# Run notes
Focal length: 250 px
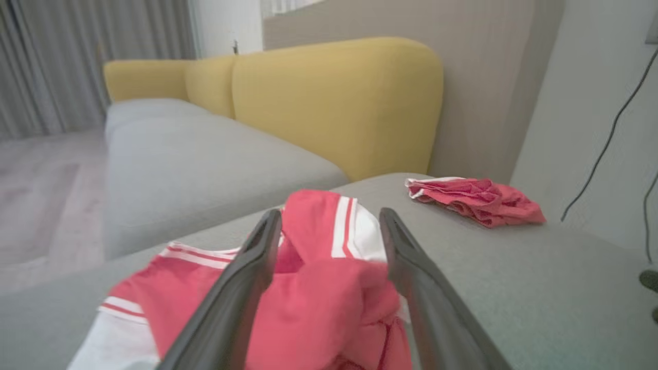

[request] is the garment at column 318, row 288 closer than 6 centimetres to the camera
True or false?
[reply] False
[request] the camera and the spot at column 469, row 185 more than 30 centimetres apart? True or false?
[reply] True
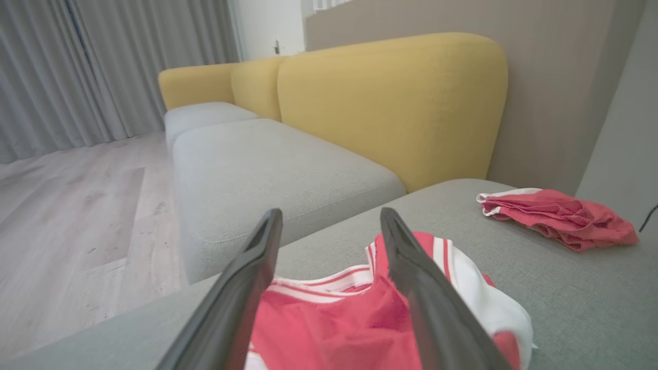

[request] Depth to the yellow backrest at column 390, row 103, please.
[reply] 70.9 centimetres
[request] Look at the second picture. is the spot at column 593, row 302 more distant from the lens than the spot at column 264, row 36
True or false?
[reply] False
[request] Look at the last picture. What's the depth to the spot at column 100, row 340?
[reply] 26.3 centimetres
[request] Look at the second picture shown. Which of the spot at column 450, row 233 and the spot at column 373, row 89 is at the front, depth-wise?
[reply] The spot at column 450, row 233
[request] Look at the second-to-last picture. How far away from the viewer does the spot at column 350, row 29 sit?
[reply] 103.2 centimetres
